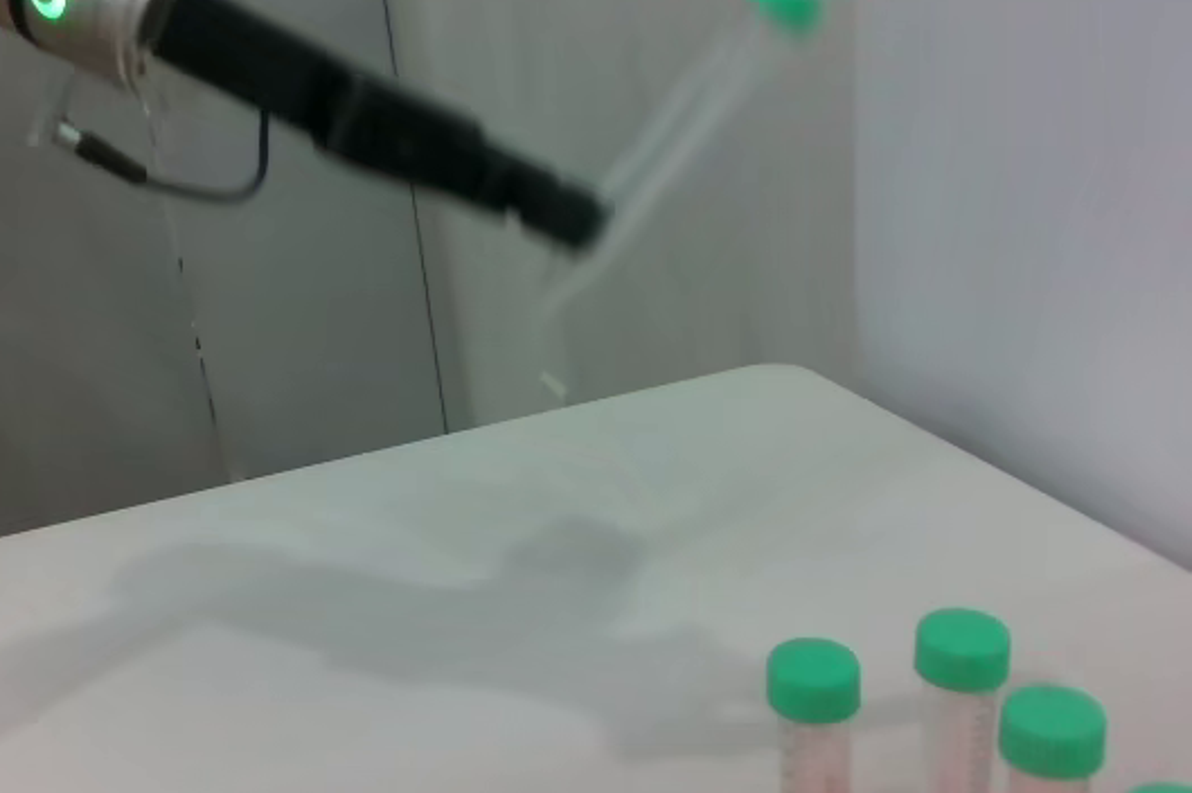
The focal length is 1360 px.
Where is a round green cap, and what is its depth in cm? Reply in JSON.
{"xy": [814, 674], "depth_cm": 38.1}
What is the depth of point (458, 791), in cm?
51.7
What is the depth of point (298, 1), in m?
1.739
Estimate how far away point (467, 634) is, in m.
0.623
